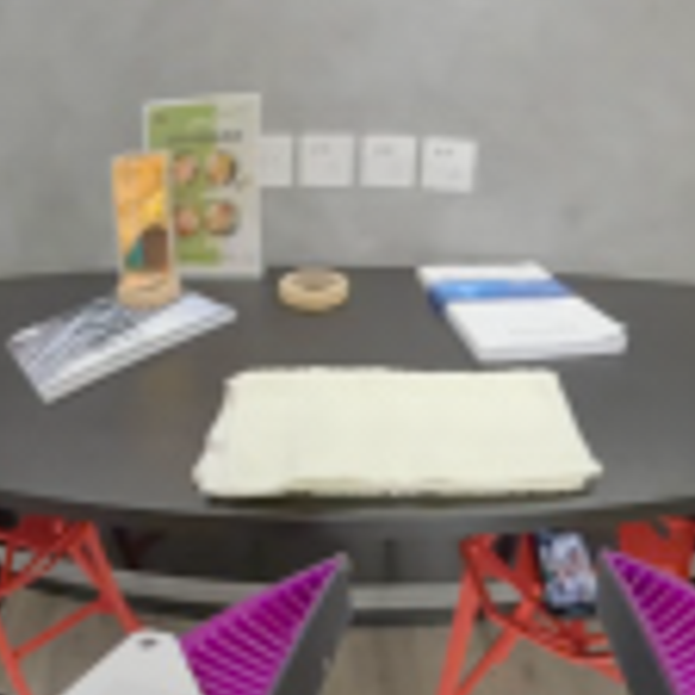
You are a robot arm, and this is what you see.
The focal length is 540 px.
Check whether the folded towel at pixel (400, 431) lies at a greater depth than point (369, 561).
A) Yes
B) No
B) No
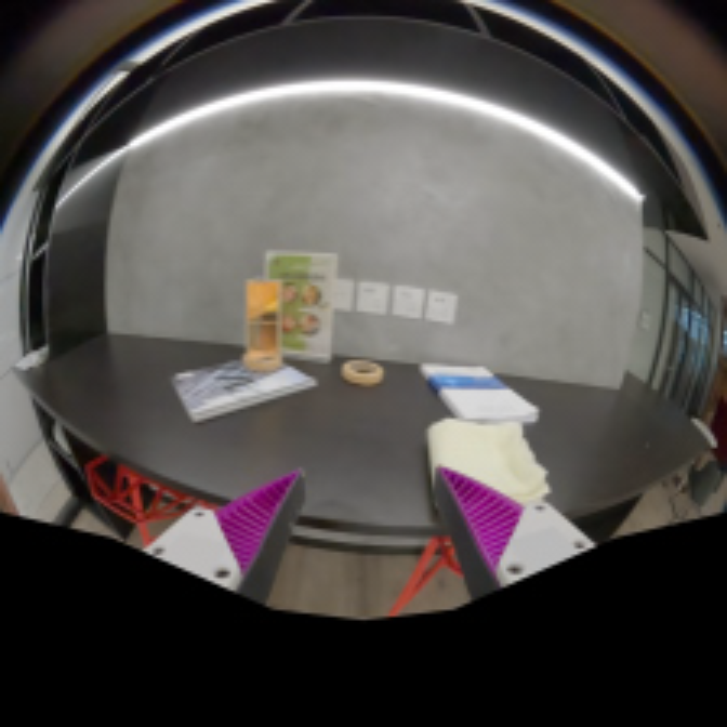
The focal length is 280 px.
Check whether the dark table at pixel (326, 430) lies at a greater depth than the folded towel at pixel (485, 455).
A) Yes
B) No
A) Yes
